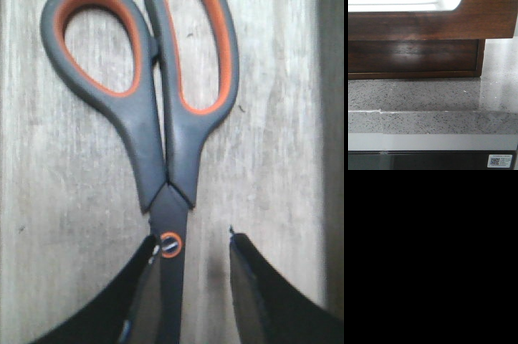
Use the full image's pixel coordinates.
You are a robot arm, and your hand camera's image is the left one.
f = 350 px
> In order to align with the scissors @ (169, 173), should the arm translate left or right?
left
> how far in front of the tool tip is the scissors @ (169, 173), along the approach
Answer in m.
0.04 meters
